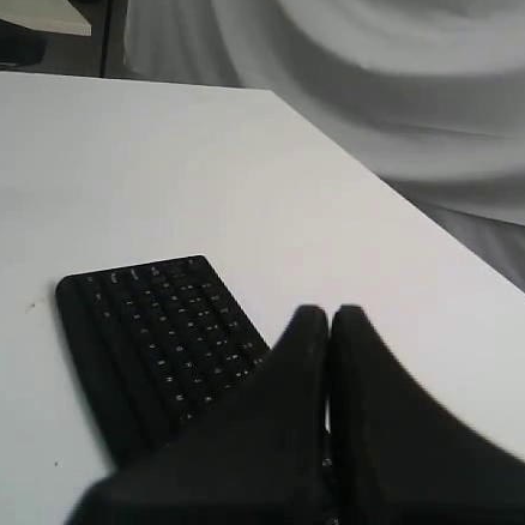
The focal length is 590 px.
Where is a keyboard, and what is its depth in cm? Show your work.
Pixel: (161, 339)
Edges: (80, 379), (235, 301)
Size in pixels = √((235 − 80)² + (379 − 301)²) = 174 px
Real size ≈ 15.1 cm
Distance from the camera = focal length × real size / size in pixels = 590 × 15.1 / 174 = 51.2 cm
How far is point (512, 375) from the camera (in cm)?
60.8
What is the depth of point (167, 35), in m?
2.215
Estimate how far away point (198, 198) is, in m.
0.742
